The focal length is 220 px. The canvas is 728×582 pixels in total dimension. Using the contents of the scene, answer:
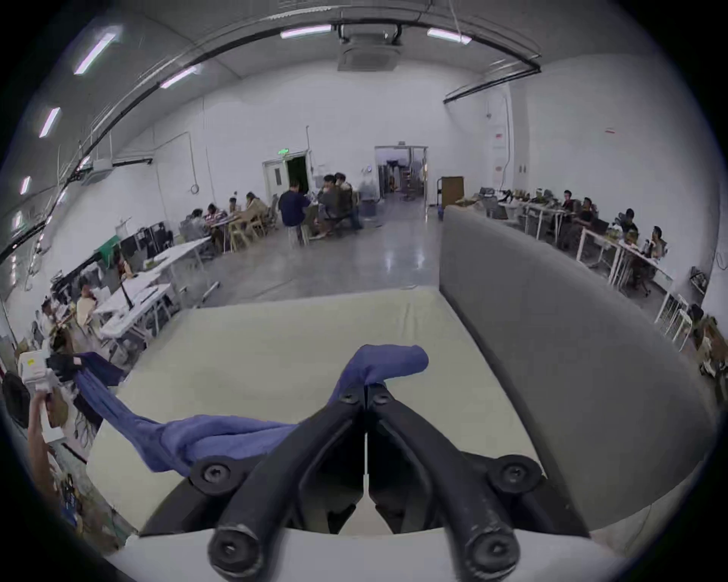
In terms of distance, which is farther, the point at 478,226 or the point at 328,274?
the point at 328,274

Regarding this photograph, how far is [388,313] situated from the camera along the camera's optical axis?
1.128 m

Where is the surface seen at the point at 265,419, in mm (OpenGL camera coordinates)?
(-353, -461, -634)

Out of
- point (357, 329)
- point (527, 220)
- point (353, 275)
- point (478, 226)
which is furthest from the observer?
point (527, 220)

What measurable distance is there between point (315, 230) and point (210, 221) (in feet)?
8.425

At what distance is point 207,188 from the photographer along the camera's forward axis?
5.434 meters

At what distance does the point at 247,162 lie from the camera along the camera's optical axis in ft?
17.395

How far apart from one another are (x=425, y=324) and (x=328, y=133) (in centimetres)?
656.0

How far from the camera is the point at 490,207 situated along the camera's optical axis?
132.72 inches

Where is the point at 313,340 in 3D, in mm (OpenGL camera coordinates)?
(-242, -236, -999)

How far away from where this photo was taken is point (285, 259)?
3.430 m

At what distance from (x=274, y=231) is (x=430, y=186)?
5019 millimetres

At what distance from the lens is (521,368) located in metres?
0.558

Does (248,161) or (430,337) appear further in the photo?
(248,161)

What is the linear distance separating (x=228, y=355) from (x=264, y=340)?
0.208 meters

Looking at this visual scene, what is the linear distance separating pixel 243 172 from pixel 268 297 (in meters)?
5.566

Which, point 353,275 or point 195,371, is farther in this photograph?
point 353,275

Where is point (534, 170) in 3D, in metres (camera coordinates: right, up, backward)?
(5.373, 3.803, -4.642)

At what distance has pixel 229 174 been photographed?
5.381 m

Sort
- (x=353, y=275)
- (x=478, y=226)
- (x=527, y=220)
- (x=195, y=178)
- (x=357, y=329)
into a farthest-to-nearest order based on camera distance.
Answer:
1. (x=195, y=178)
2. (x=527, y=220)
3. (x=353, y=275)
4. (x=357, y=329)
5. (x=478, y=226)

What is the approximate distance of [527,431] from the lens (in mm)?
474

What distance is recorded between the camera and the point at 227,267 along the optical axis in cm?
342.7

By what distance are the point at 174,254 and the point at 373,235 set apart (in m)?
3.437
